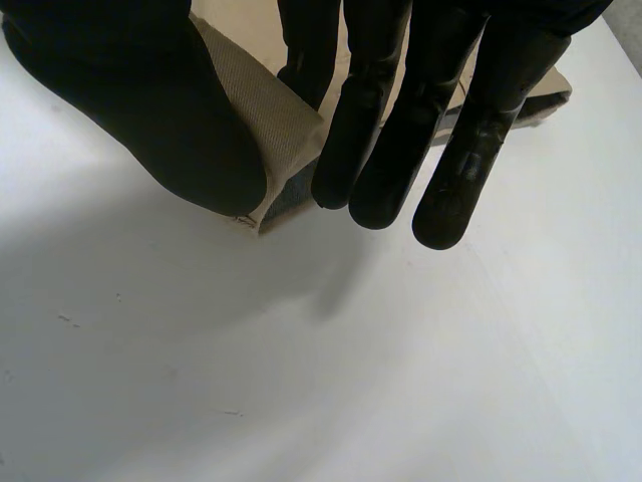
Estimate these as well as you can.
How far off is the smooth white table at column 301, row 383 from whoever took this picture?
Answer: 6.4in
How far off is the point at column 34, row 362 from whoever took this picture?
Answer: 5.1in
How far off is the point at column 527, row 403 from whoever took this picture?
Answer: 8.5in
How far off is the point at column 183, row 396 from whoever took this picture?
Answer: 5.7in
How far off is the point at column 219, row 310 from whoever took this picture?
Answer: 6.2in
